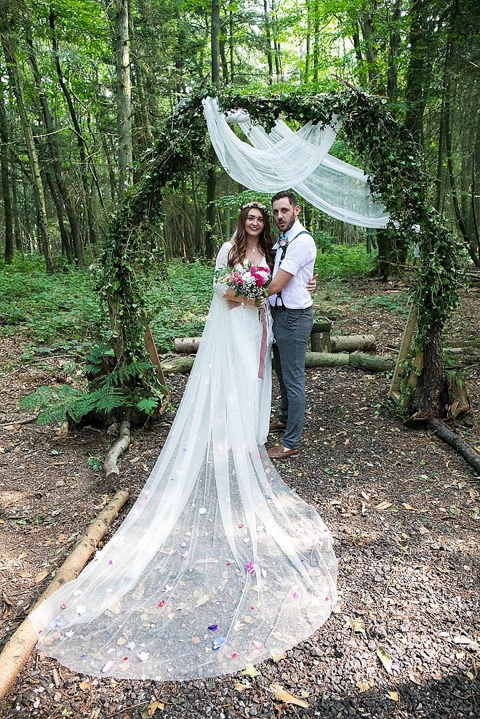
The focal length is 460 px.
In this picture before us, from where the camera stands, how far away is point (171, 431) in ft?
13.0

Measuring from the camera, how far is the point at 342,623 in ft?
8.29

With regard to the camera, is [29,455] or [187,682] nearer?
[187,682]

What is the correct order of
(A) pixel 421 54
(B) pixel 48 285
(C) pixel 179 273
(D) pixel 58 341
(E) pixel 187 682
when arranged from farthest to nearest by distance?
1. (C) pixel 179 273
2. (B) pixel 48 285
3. (A) pixel 421 54
4. (D) pixel 58 341
5. (E) pixel 187 682

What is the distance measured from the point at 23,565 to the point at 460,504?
319 centimetres

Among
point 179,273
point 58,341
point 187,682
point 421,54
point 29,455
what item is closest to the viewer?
point 187,682

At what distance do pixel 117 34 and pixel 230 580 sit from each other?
8.78 m

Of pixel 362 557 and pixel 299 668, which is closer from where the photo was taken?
pixel 299 668

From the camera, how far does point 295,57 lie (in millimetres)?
20125

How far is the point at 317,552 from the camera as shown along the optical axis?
9.92 feet

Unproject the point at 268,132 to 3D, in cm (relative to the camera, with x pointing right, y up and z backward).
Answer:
(27, 217, -443)

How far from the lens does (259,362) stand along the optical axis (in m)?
4.27

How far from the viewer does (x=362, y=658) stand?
2311 millimetres

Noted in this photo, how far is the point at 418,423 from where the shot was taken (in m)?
4.76

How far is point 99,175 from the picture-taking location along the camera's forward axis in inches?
702

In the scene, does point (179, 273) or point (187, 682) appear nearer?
point (187, 682)

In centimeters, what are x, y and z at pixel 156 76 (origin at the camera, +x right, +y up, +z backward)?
(-227, 771, -1259)

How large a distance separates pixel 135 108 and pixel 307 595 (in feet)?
41.5

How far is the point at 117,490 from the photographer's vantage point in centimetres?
385

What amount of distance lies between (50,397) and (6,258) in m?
14.1

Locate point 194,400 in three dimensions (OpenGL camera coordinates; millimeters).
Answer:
(-406, -364, -4113)

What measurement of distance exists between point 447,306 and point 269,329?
179cm

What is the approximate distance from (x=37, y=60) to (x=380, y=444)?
13.9 metres
